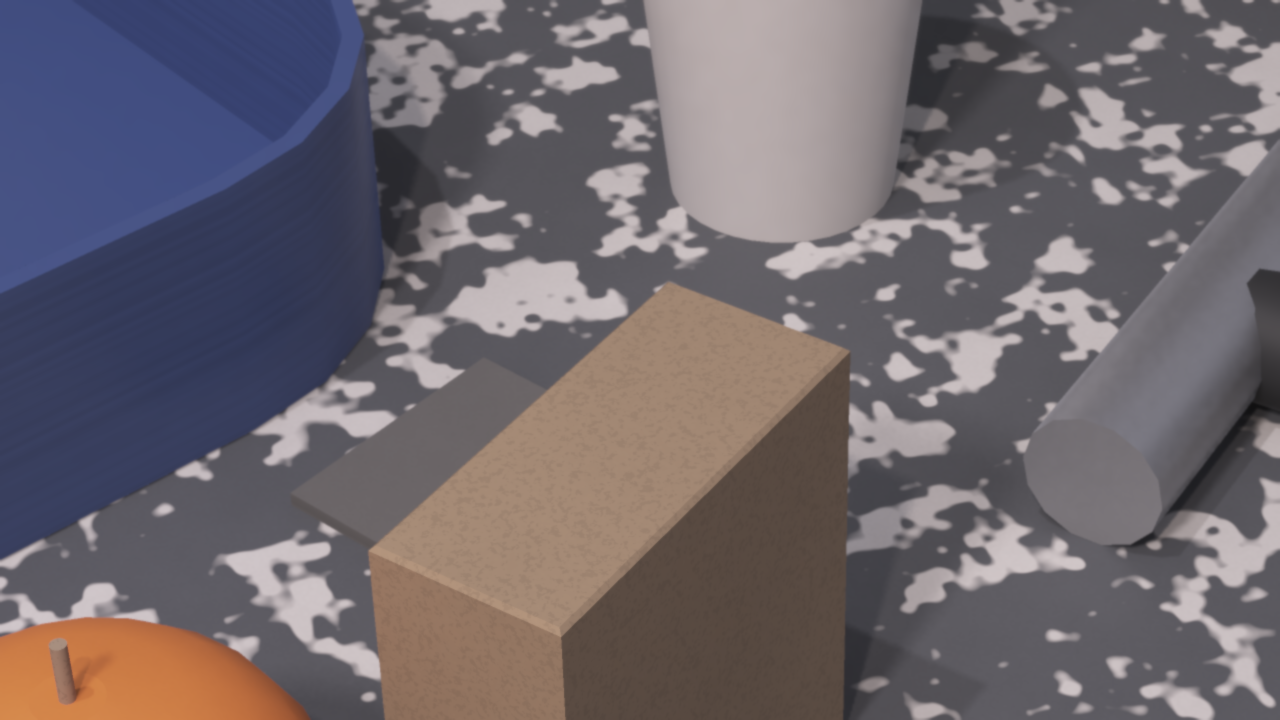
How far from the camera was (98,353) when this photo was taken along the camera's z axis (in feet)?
1.869

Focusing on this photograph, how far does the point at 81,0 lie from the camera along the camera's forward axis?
0.721 meters

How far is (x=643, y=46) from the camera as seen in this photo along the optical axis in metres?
0.710

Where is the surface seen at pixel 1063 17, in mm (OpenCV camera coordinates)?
(94, -76, 715)

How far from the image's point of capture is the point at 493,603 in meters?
0.443

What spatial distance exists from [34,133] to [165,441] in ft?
0.386

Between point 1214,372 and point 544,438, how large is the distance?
15.8cm

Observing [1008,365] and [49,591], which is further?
[1008,365]

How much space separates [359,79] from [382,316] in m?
0.051

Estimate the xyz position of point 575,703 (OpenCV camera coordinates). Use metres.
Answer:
(-0.009, 0.048, 0.448)

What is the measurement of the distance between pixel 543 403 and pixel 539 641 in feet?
0.158

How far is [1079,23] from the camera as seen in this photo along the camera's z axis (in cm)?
71.3

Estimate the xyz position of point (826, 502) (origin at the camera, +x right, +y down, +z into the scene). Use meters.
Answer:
(0.029, 0.022, 0.498)

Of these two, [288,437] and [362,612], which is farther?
[288,437]

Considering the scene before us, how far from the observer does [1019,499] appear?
1.917 ft

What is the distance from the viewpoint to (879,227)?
25.71 inches

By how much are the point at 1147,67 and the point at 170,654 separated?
0.316 m

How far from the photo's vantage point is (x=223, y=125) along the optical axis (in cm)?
68.2

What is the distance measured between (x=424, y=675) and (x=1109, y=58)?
29.7 cm

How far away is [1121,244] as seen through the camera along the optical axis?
0.647 meters
